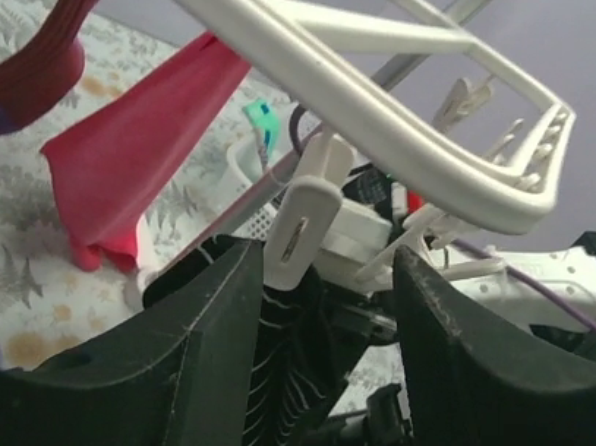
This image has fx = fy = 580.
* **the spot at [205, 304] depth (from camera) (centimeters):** 10.1
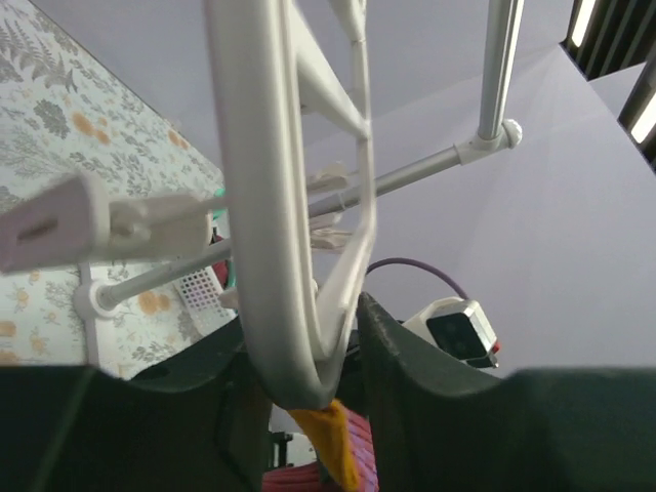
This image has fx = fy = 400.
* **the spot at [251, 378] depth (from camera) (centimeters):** 9.1
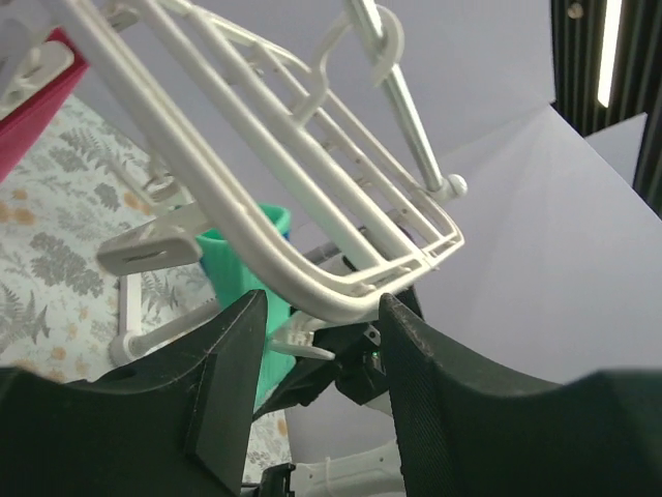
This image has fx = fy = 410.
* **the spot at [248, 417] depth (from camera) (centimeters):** 12.0
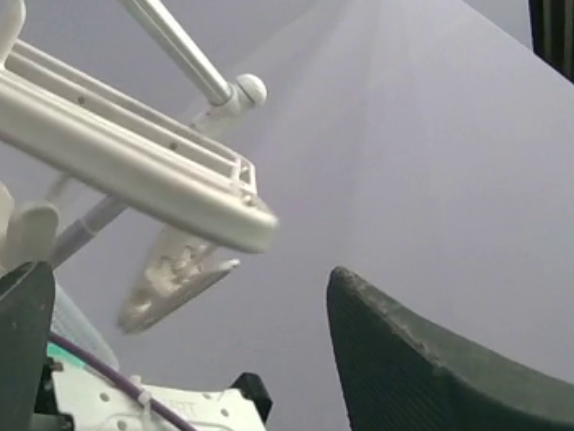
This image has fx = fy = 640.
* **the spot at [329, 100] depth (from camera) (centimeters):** 115.3
